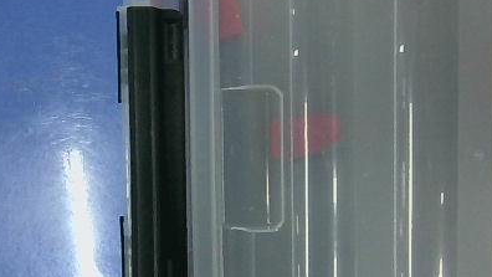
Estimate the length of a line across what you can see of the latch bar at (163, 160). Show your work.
Real span ≈ 3.4 cm
Edge pixels: (126, 161), (186, 160)
Span in pixels = √((186 - 126)² + (161 - 160)²) = 60 px
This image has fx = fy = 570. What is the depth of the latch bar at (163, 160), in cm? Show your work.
Distance from the camera = focal length × real span / span in pixels = 570 × 3.4 / 60 = 32.3 cm
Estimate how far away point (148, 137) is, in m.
0.329
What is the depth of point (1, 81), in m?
0.496
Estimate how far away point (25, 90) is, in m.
0.497
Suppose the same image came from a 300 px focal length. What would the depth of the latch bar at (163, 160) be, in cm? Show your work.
Distance from the camera = focal length × real span / span in pixels = 300 × 3.4 / 60 = 17.0 cm
